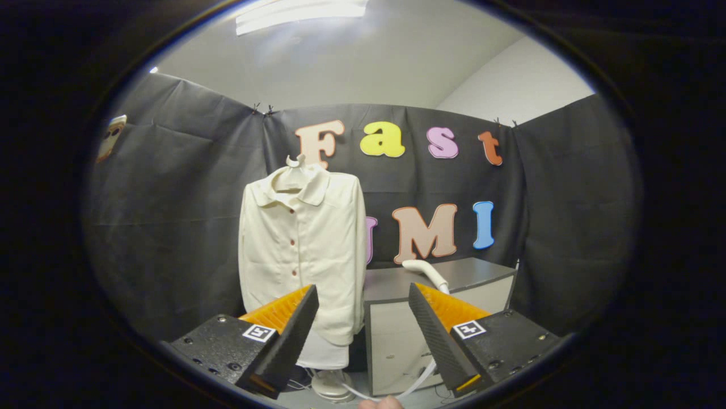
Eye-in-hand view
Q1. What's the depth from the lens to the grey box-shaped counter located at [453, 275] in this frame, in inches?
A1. It's about 21.3 in away.

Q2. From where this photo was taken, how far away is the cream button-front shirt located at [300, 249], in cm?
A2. I'd say 48.1 cm.

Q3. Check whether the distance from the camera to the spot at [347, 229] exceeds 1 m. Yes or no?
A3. no

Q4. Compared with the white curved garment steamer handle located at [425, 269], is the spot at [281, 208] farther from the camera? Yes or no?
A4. no

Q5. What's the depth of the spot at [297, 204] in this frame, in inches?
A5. Roughly 19.4 in.

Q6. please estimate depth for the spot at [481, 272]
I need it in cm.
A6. Somewhere near 51.6 cm.

